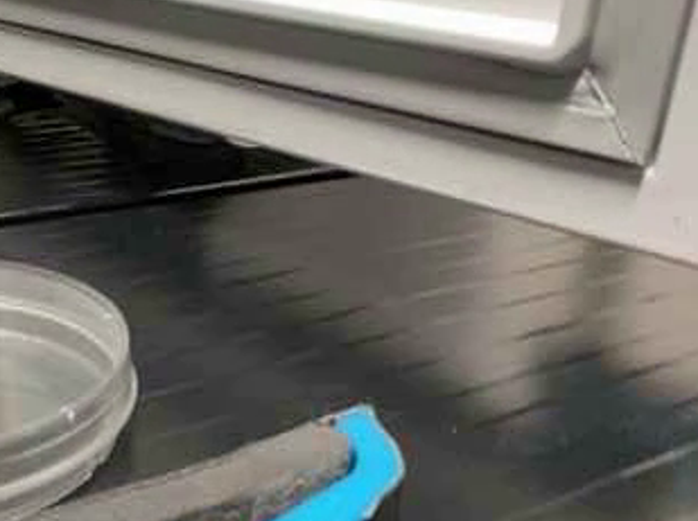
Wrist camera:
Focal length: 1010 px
(1) What's the distance to the point at (649, 404) from the camera position? No need to be exact.
Solution: about 0.26 metres
(2) Estimate the distance that separates the point at (466, 154) and the point at (330, 186). No need to be exact.
Solution: about 0.15 metres
(3) How far into the scene is the point at (466, 154), counting from the camera? No need to be exact.
Solution: about 0.27 metres
(4) In this picture, how far from the camera is the point at (330, 186)? No need to be exact.
Solution: about 0.41 metres
(5) Tell me how far into the scene the point at (559, 246) sits, measured from the camera. No need to be exact.
Solution: about 0.37 metres
